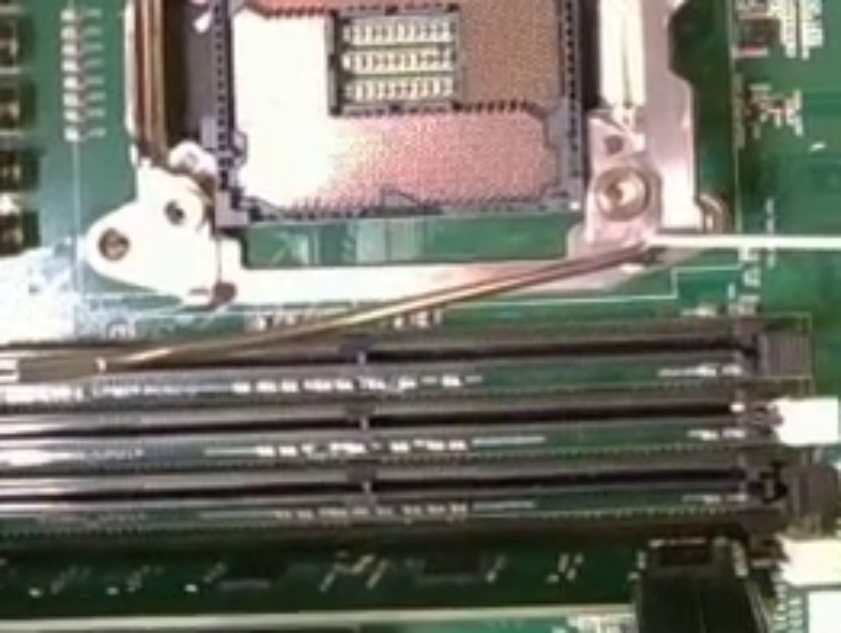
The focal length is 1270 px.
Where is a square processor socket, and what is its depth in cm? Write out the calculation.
Location: (399, 49)
Edge pixels: (219, 64), (572, 50)
Span in pixels = sqrt((572 - 219)^2 + (64 - 50)^2) = 353 px
Actual span ≈ 5.7 cm
Depth = focal length * actual span / span in pixels = 1270 * 5.7 / 353 = 20.5 cm
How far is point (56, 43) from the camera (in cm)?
20.6
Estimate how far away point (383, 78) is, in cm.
20.4
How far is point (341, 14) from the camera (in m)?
0.204
